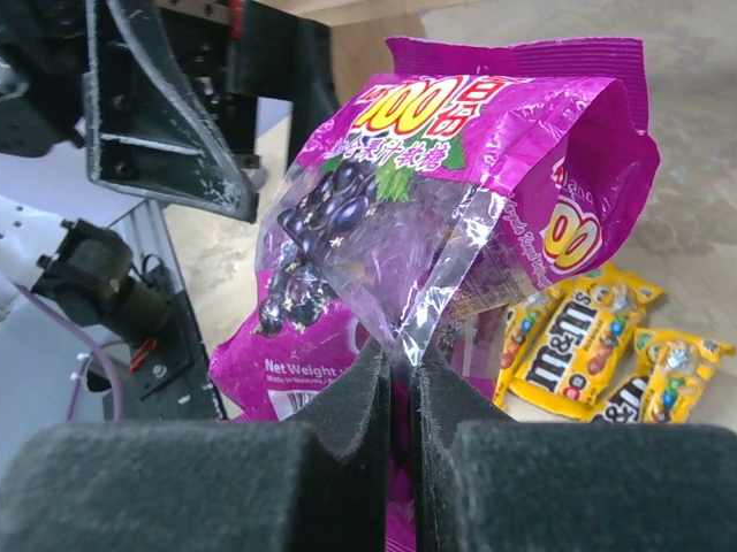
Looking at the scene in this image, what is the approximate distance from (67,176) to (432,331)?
2.601 feet

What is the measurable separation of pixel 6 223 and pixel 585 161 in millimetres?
525

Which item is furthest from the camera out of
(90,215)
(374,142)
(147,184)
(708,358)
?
(90,215)

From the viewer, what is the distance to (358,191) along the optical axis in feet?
0.481

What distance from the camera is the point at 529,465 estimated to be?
0.032m

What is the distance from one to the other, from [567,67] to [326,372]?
11.3cm

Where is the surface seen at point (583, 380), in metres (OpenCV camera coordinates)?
(0.150, 0.073, 0.337)

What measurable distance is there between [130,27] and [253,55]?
0.296ft

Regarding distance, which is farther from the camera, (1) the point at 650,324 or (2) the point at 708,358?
(1) the point at 650,324

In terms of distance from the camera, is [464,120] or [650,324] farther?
[650,324]

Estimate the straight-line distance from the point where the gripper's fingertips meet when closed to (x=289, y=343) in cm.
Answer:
3.8

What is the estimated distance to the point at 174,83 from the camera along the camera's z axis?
21.7 centimetres

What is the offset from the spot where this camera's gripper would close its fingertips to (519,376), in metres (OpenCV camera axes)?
(0.103, 0.057, 0.215)

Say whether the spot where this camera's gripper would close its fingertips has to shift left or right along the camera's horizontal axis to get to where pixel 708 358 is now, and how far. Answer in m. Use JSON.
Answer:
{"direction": "right", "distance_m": 0.197}

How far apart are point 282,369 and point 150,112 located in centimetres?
13.9

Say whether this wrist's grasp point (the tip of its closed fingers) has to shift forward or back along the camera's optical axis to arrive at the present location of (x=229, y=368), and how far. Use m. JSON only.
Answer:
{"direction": "forward", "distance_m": 0.034}

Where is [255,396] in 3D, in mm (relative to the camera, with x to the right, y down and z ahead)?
(-40, 43, 180)

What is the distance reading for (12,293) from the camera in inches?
32.06

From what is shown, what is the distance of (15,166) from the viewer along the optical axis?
2.344ft

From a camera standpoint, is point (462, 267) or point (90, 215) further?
point (90, 215)

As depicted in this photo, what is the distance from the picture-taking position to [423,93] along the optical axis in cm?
15.4

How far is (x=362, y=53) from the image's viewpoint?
0.531 m

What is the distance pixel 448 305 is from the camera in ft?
0.416

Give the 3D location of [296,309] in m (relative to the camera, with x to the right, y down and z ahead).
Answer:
(-0.022, 0.011, 0.161)

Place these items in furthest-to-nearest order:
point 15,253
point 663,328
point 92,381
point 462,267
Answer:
point 92,381 > point 15,253 > point 663,328 > point 462,267

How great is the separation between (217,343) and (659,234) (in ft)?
1.471

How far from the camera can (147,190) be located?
0.760 ft
